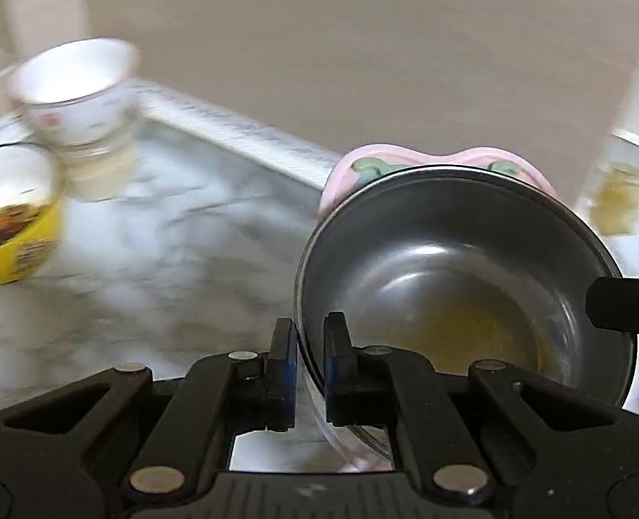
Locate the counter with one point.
column 150, row 255
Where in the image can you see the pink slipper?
I don't see any pink slipper in this image.
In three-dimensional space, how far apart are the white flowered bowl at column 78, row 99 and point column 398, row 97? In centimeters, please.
approx 24 cm
